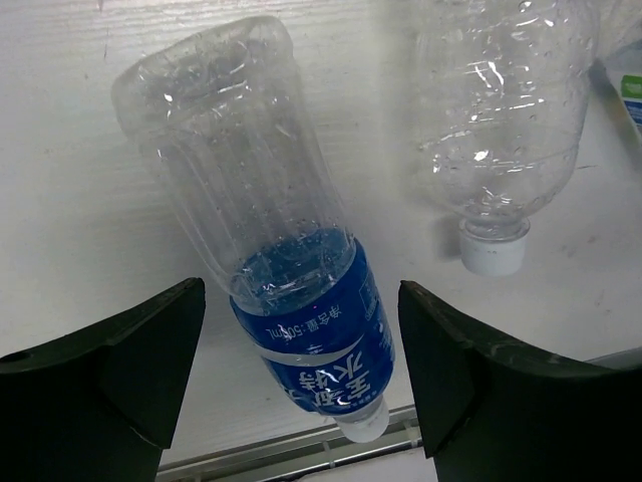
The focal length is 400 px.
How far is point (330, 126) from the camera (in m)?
0.187
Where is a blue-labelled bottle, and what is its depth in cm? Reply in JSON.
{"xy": [211, 107], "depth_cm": 17.4}
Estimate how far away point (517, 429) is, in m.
0.062
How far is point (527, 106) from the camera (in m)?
0.164
